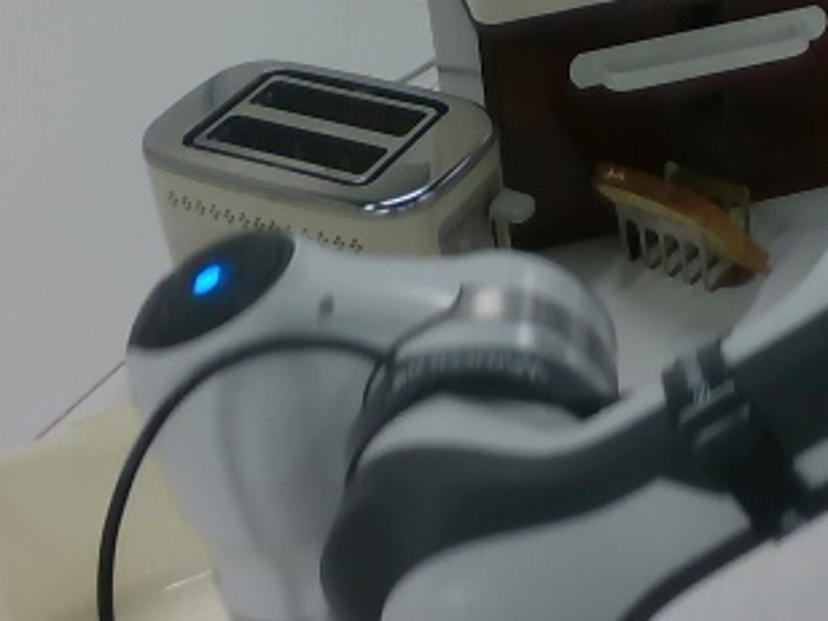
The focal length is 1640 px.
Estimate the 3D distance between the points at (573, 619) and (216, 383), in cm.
15.2
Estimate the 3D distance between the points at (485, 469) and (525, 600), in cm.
4.1
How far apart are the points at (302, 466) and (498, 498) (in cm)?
11.5
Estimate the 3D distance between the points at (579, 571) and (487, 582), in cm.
2.8
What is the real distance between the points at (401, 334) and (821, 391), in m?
0.166
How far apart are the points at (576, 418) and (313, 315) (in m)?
0.103
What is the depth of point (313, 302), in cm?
58.2
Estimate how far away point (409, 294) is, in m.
0.592
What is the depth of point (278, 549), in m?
0.605
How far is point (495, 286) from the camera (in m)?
0.600
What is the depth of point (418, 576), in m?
0.501
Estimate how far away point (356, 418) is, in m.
0.602
